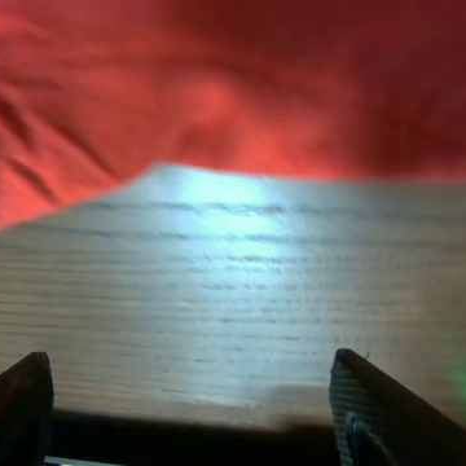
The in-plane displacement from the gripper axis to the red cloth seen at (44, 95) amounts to 3.6 cm left and 5.9 cm up.
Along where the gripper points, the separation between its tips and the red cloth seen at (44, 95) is 3.7 cm.
